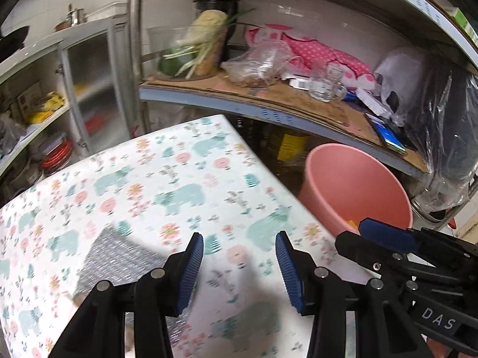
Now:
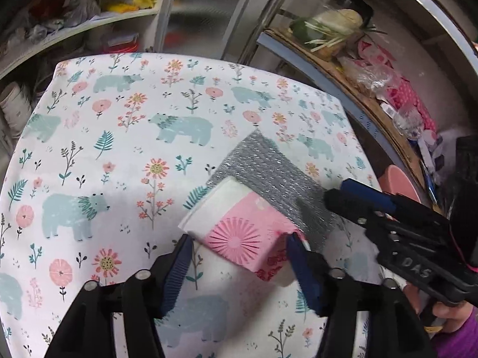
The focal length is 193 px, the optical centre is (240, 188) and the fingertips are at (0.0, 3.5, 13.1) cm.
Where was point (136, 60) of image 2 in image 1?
[34, 194]
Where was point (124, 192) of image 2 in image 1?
[45, 303]
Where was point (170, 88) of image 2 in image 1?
[54, 210]
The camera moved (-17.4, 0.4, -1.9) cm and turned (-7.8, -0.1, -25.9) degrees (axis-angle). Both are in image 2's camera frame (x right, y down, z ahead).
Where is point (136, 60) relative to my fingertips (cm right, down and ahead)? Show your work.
Same point in image 1: (34, 194)
Lens distortion: too large to triangulate
Depth ≈ 19.1 cm
Right of the camera ≈ -14.3 cm
Down from the camera ≈ -17.3 cm
From the fingertips = (right, down, depth) - fingertips = (-14.3, -17.3, 19.1) - (0.0, 3.5, 13.1) = (-14.3, -20.8, 6.0) cm
Between the fingers? no
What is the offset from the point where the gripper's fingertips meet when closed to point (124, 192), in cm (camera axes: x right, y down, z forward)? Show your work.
Same point in image 1: (45, 303)
Lens distortion: too large to triangulate
Depth ≈ 13.1 cm
Right of the camera ≈ -9.1 cm
Down from the camera ≈ 0.4 cm
From the fingertips = (right, down, depth) - fingertips = (-9.1, 0.4, 13.1) - (0.0, 3.5, 13.1) = (-9.1, -3.1, 0.0) cm
Between the fingers? no
